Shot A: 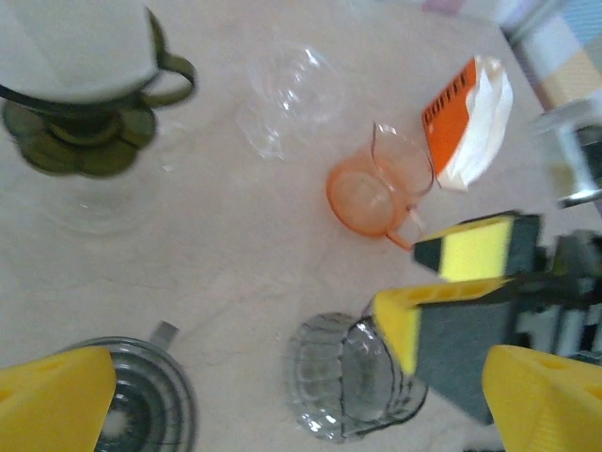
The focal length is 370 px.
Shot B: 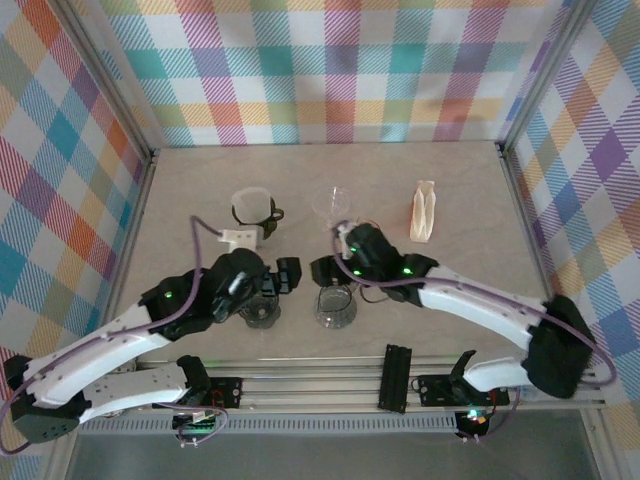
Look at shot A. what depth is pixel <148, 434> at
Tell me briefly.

It's 26 centimeters away.

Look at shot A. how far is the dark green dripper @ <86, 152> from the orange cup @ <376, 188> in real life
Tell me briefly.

~32 centimeters

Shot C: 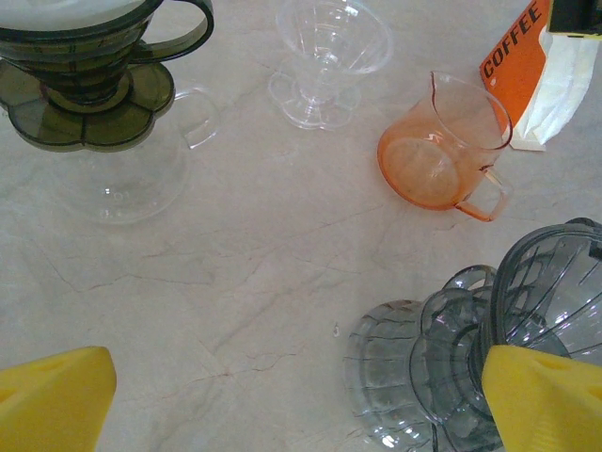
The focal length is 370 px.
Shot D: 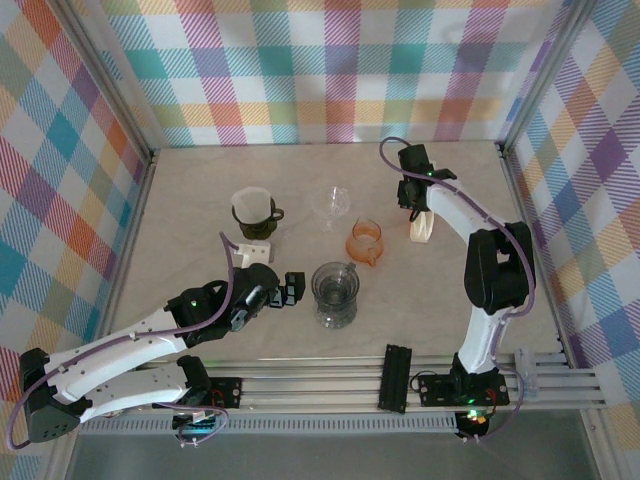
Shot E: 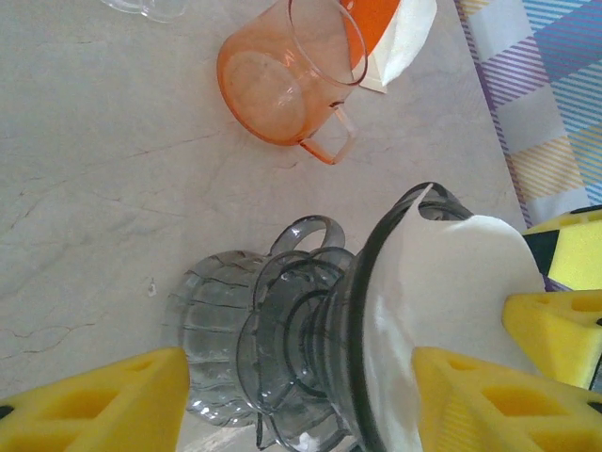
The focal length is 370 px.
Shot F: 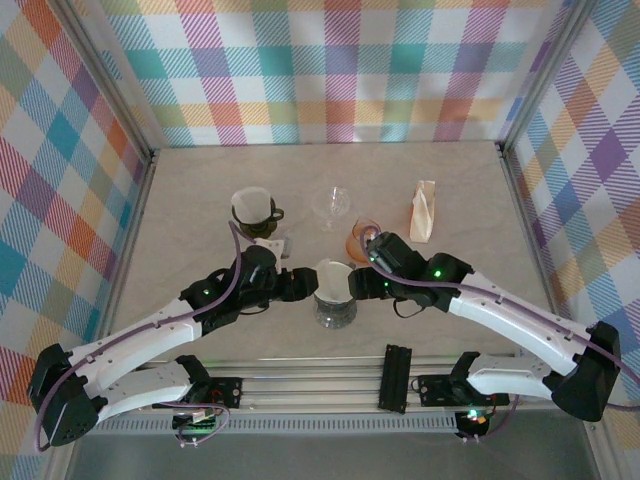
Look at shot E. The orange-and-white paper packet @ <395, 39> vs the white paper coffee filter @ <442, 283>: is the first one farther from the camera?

Yes

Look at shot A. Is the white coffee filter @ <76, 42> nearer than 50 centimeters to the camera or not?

Yes

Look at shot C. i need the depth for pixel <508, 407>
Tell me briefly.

Looks like 8 centimeters.

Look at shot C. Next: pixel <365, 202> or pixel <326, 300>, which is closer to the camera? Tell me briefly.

Going with pixel <326, 300>.

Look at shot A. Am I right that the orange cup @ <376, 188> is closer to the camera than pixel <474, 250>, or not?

No

